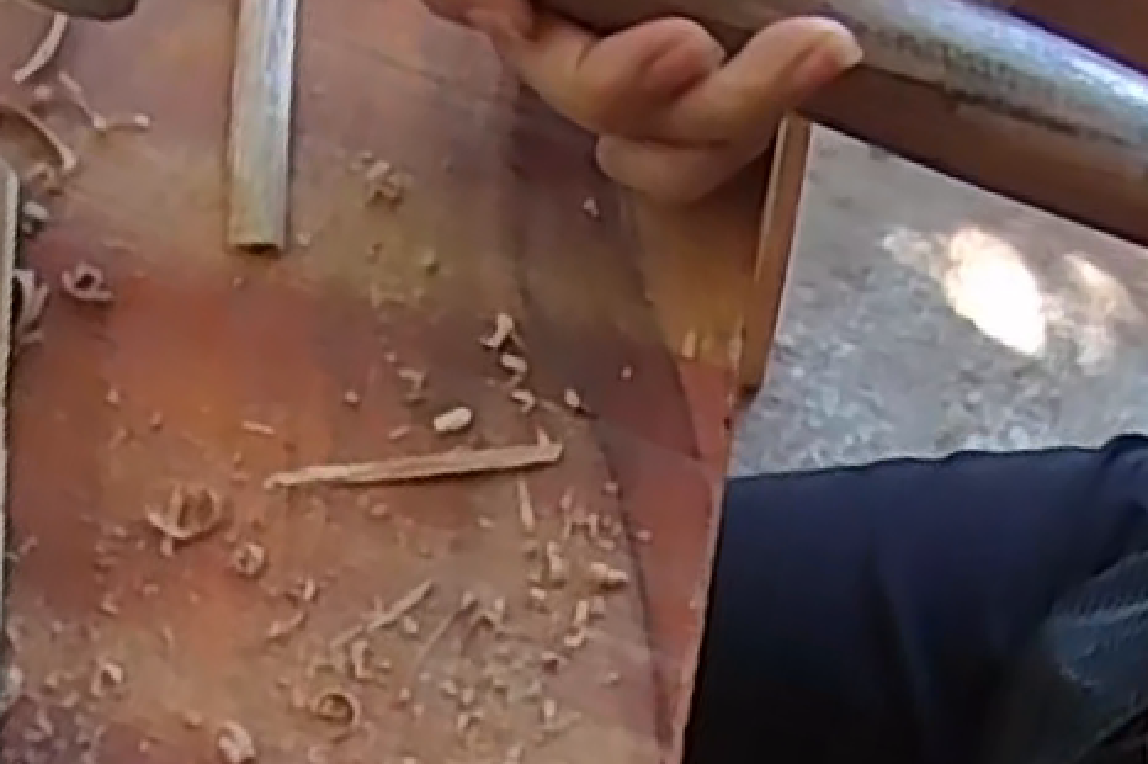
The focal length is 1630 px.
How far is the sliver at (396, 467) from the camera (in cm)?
32.4
